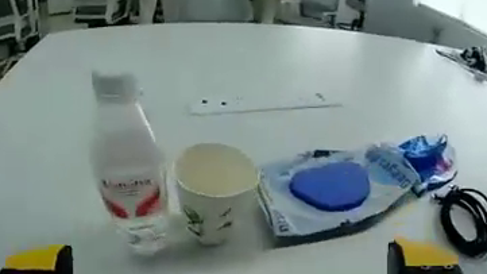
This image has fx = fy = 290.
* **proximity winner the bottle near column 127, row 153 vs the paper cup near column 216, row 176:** bottle
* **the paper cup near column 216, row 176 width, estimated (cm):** 6
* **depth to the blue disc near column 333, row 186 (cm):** 31
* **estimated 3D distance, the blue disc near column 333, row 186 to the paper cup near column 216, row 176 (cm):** 15
